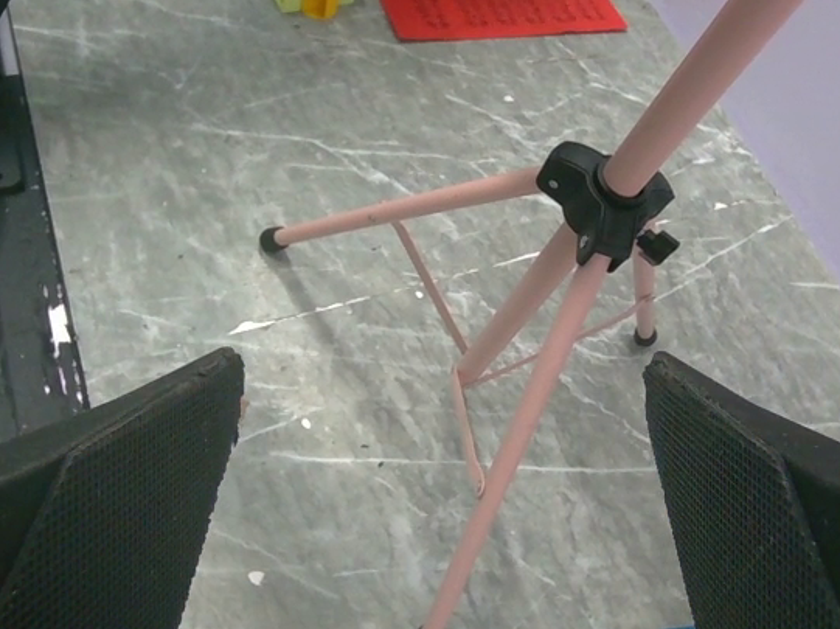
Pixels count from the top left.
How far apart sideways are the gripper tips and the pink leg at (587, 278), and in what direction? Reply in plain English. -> About 6.0 centimeters right, I think.
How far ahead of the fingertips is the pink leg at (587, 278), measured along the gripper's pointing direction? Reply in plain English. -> Close to 11.5 centimeters.
